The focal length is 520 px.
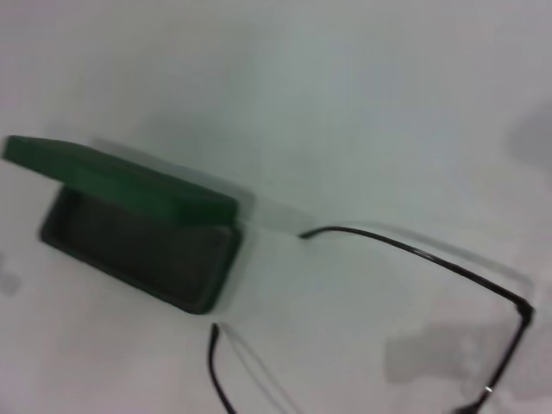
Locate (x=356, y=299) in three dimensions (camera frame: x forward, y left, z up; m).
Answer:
(0.331, -0.047, -0.058)

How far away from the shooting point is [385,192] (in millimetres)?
342

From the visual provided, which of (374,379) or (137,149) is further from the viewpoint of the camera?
(137,149)

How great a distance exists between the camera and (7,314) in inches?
17.00

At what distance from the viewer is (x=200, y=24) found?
0.435 m

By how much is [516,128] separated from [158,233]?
0.251 metres

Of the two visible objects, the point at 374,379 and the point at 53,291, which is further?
the point at 53,291

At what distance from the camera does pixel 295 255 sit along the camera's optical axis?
1.157 ft

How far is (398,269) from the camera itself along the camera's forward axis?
327mm

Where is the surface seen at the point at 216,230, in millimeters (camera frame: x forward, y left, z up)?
(362, 46, -15)

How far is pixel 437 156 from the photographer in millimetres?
336

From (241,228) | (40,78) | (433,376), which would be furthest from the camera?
(40,78)

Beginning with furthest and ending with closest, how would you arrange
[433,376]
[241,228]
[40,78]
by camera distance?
[40,78], [241,228], [433,376]

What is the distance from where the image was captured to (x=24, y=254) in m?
0.441

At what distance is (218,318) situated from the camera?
1.185 ft

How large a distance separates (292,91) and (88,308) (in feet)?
0.744

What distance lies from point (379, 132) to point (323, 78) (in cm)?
6.2

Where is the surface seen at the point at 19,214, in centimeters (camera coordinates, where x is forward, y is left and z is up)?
(45.4, 22.6, -0.5)

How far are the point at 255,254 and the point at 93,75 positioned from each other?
0.233m

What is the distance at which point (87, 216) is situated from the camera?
0.407 m

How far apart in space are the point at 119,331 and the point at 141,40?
245 mm

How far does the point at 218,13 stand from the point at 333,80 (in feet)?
0.410

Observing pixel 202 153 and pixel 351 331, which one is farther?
pixel 202 153
